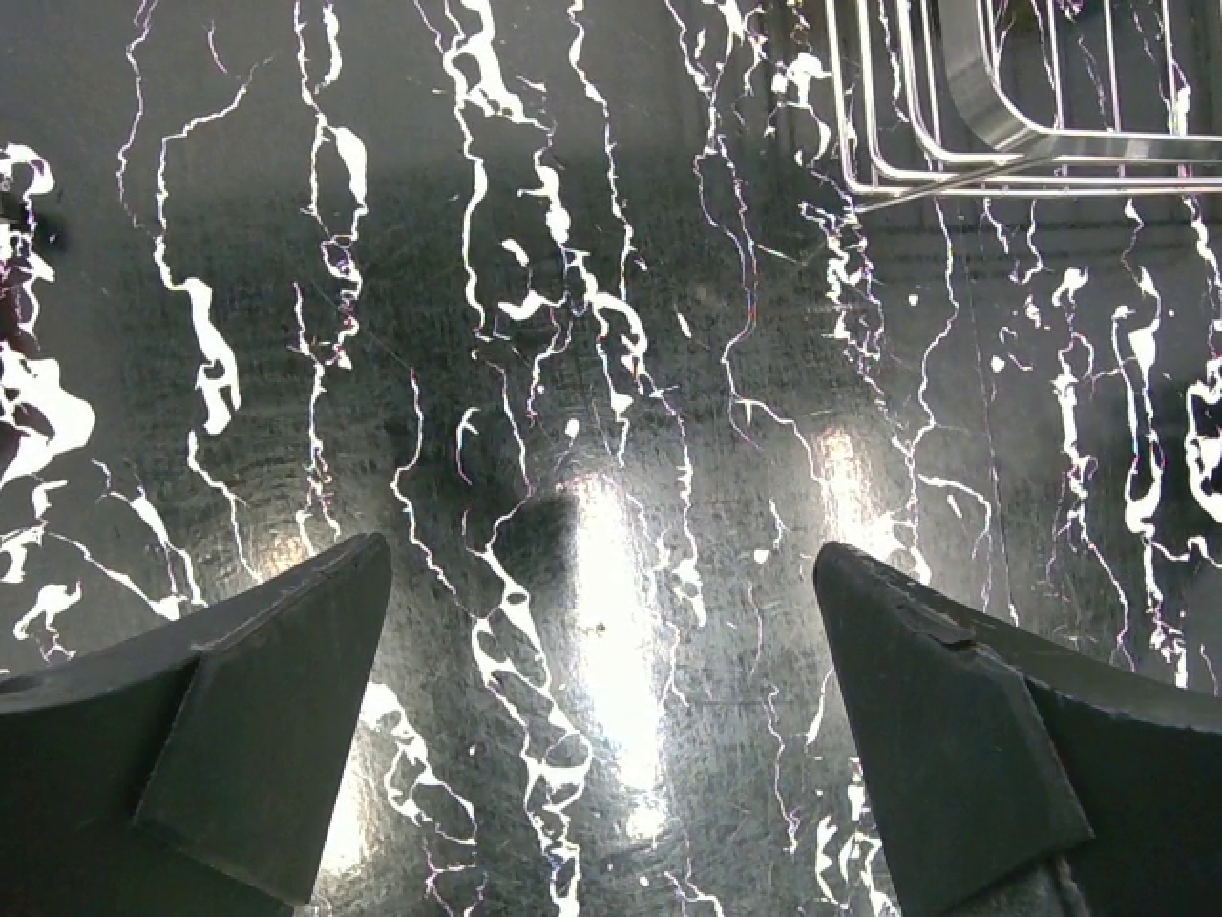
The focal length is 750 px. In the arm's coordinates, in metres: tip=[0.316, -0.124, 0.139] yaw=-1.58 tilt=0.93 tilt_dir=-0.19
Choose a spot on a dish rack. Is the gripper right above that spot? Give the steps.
Dish rack: at (965, 96)
Where the gripper would land: (526, 530)
Error right in the image ≈ 0.100 m
Error up in the image ≈ 0.120 m
Image right, in the arm's axes = (cos(yaw), sin(yaw)) = (cos(-1.58), sin(-1.58)) = (-0.009, -1.000)
Image up, in the arm's axes = (-sin(yaw), cos(yaw)) = (1.000, -0.009)
Move = error right · image right + error up · image up = 0.100 · (-0.009, -1.000) + 0.120 · (1.000, -0.009) = (0.119, -0.101) m
Target = tip + move = (0.316, -0.124) + (0.119, -0.101) = (0.435, -0.225) m
Length of the move = √(0.119² + (-0.101)²) = 0.156 m
Lined up (within 0.02 m)? 0.156 ≥ 0.02, so no
